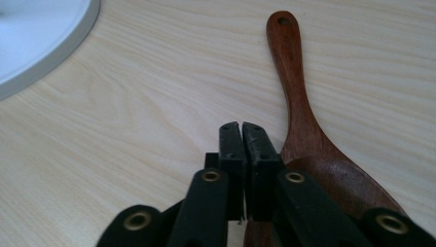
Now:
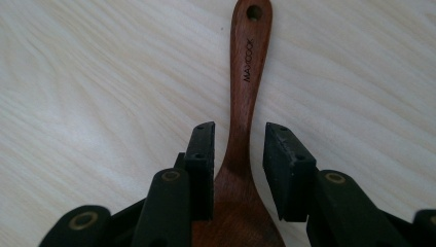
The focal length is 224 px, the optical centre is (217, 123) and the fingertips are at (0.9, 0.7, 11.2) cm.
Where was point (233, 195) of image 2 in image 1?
[310, 149]
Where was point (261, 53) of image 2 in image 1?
[298, 45]
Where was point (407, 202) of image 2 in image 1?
out of view
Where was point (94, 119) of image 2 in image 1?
[158, 120]
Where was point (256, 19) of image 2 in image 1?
[286, 23]
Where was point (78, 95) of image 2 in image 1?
[144, 103]
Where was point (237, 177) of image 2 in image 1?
[308, 132]
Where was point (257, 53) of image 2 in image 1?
[294, 45]
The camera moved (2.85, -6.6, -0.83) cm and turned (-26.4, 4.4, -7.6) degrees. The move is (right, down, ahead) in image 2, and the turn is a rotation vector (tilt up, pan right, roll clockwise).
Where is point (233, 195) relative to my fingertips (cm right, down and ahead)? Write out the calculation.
Match in image 1: (310, 149)
Lens distortion: small
Corrected for the turn = (310, 149) rotated by (26.4, -4.4, 7.6) degrees = (296, 55)
Parallax in y = 55 - 195 = -140 px
Pixels from centre = 55 - 123 = -68 px
Depth = (focal length * move down - pixels from centre * move ahead) / parallax = (224 * (-6.6) - (-68) * (-0.83)) / (-140) = (-1478.4 - 56.44) / (-140) = -1534.84 / (-140) = 11.0 cm
Right of the camera = (x - centre x) * depth / focal length = (233 - 217) * 11.0 / 224 = 0.8 cm
Down from the camera = (y - centre y) * depth / focal length = (195 - 123) * 11.0 / 224 = 3.5 cm
Offset = (right, down, depth) - fingertips = (0.8, 3.5, 11.0) - (0.9, 0.7, 11.2) = (-0.1, 2.8, -0.2) cm
Between the fingers? no
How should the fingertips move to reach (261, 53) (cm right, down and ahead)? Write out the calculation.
Match in image 1: (298, 45)
Lens distortion: small
Corrected for the turn = (298, 45) rotated by (26.4, -4.4, 7.6) degrees = (322, -83)
Parallax in y = -83 - 53 = -136 px
Pixels from centre = -83 - 123 = -206 px
Depth = (focal length * move down - pixels from centre * move ahead) / parallax = (224 * (-6.6) - (-206) * (-0.83)) / (-136) = (-1478.4 - 170.98) / (-136) = -1649.38 / (-136) = 12.1 cm
Right of the camera = (x - centre x) * depth / focal length = (261 - 217) * 12.1 / 224 = 2.4 cm
Down from the camera = (y - centre y) * depth / focal length = (53 - 123) * 12.1 / 224 = -3.8 cm
Offset = (right, down, depth) - fingertips = (2.4, -3.8, 12.1) - (0.9, 0.7, 11.2) = (1.5, -4.5, 0.9) cm
Between the fingers? no
